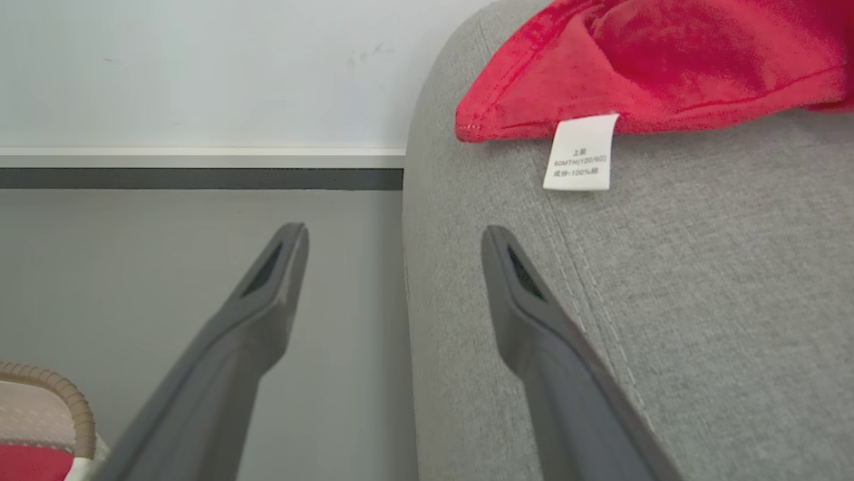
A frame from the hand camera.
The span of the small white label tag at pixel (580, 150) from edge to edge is 2 cm.
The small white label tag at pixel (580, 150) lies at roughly 17 cm from the camera.
